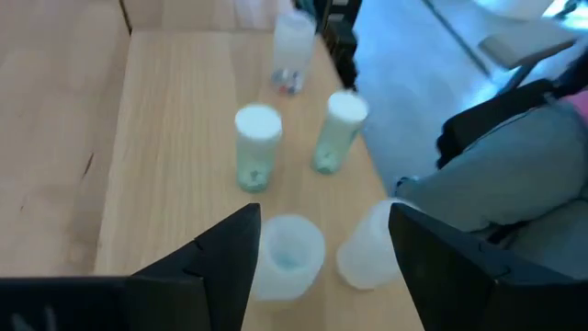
If this photo were flipped top-to-bottom, which side of the white-topped bottle at pixel (347, 105) would the whitish ribbed cap at pixel (258, 119) be on: left or right? left
Looking from the camera, where would a wedge on the whitish ribbed cap at pixel (258, 119) stop it from drifting sideways into the white-topped bottle at pixel (347, 105), left or right? right
